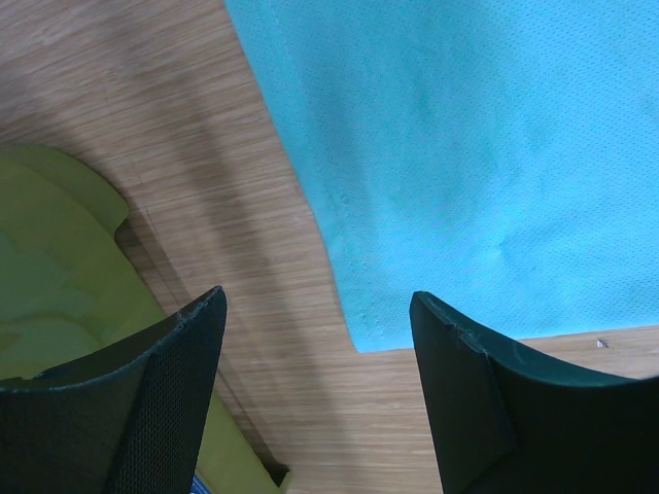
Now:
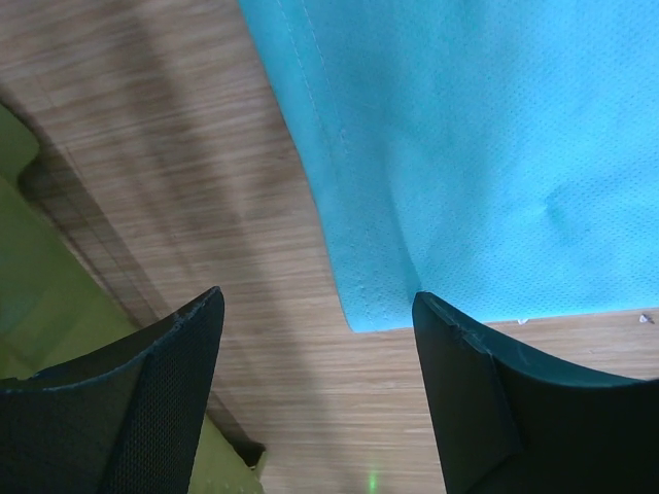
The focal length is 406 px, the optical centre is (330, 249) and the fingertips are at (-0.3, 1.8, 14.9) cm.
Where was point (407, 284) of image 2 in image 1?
[398, 312]
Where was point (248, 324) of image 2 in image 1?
[276, 349]
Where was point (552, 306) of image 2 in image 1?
[515, 330]
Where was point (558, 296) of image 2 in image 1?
[519, 322]
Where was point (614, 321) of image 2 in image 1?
[574, 346]
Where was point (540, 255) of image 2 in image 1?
[501, 289]
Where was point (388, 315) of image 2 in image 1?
[384, 337]
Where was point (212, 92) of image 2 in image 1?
[252, 172]
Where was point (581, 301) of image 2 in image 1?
[537, 326]
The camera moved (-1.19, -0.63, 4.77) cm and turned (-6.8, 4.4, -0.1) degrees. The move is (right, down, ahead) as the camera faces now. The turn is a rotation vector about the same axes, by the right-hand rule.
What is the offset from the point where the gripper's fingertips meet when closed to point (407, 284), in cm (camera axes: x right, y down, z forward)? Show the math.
Match in image 1: (398, 312)
Lens distortion: small
Without the rotation = (398, 312) rotated by (6.8, -4.4, 0.1) degrees = (366, 263)
Parallax in x = 366 − 407 = -41 px
Pixels from centre = 366 − 330 = 36 px
Depth = (focal length × move right − pixels from centre × move ahead) / parallax = (406 × (-1.19) − 36 × 4.77) / (-41) = (-483.14 − 171.72) / (-41) = -654.86 / (-41) = 16.0 cm
Right of the camera = (x − centre x) × depth / focal length = (407 − 330) × 16.0 / 406 = 3.0 cm
Down from the camera = (y − centre y) × depth / focal length = (284 − 249) × 16.0 / 406 = 1.4 cm
Offset = (right, down, depth) − fingertips = (3.0, 1.4, 16.0) − (-0.3, 1.8, 14.9) = (3.3, -0.4, 1.1) cm
Between the fingers? maybe
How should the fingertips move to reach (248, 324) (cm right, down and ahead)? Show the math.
Match in image 1: (276, 349)
Lens distortion: small
Without the rotation = (276, 349) rotated by (6.8, -4.4, 0.1) degrees = (245, 300)
Parallax in y = 300 − 324 = -24 px
Pixels from centre = 300 − 249 = 51 px
Depth = (focal length × move down − pixels from centre × move ahead) / parallax = (406 × (-0.63) − 51 × 4.77) / (-24) = (-255.78 − 243.27) / (-24) = -499.05 / (-24) = 20.8 cm
Right of the camera = (x − centre x) × depth / focal length = (248 − 330) × 20.8 / 406 = -4.2 cm
Down from the camera = (y − centre y) × depth / focal length = (324 − 249) × 20.8 / 406 = 3.8 cm
Offset = (right, down, depth) − fingertips = (-4.2, 3.8, 20.8) − (-0.3, 1.8, 14.9) = (-3.9, 2.0, 5.9) cm
Between the fingers? no
